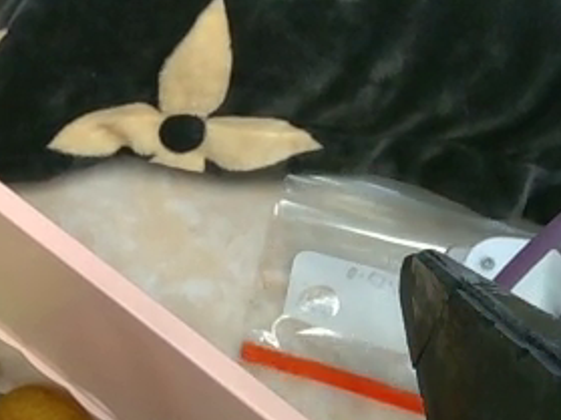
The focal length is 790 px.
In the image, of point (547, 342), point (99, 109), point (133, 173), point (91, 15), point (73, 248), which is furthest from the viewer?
point (133, 173)

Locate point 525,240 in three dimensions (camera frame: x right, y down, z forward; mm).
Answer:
(165, 20, 566)

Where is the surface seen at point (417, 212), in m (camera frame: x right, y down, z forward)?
(0.092, 0.001, 0.562)

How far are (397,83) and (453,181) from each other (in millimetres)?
84

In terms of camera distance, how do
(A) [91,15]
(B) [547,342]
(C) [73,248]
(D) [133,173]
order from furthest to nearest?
(D) [133,173]
(A) [91,15]
(C) [73,248]
(B) [547,342]

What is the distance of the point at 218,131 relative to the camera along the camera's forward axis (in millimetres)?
479

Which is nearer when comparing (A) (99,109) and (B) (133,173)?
(A) (99,109)

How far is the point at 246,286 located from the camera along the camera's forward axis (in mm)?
491

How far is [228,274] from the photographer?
1.613 feet

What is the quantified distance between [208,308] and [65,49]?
0.175 metres

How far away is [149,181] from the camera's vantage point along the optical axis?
510 millimetres

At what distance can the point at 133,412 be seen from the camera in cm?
36.4

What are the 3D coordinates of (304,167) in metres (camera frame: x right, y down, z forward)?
(0.014, -0.028, 0.516)

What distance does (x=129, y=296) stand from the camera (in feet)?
0.999

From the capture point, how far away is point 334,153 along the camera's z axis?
51.1cm

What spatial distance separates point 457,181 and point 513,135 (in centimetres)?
4.5

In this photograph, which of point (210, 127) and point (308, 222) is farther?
point (308, 222)

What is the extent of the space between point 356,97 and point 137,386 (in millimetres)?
221

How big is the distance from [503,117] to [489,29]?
6.0cm

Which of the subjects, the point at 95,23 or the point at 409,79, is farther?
the point at 409,79

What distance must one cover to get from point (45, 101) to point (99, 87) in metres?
0.032

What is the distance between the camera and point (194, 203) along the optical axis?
0.512m

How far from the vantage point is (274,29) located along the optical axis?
17.23 inches
